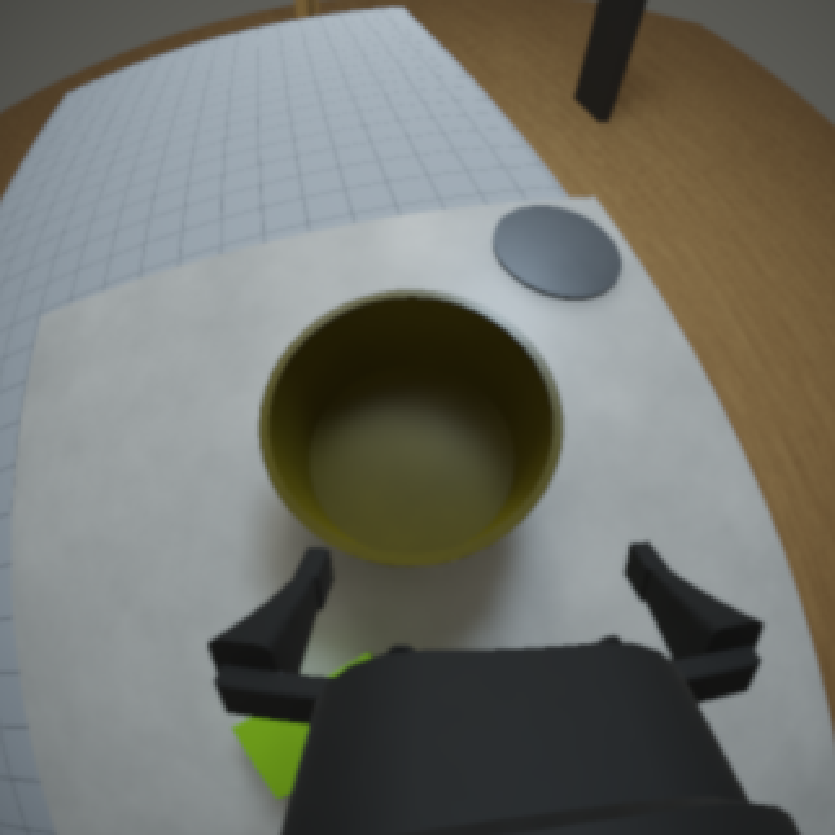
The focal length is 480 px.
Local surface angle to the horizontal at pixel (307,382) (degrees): 82
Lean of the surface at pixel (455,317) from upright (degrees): 8
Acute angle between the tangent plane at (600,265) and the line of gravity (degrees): 90
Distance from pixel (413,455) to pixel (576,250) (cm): 17.7
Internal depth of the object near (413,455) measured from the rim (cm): 4.7
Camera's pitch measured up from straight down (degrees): 26
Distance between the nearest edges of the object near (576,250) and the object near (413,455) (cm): 7.4
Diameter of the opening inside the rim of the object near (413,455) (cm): 11.1
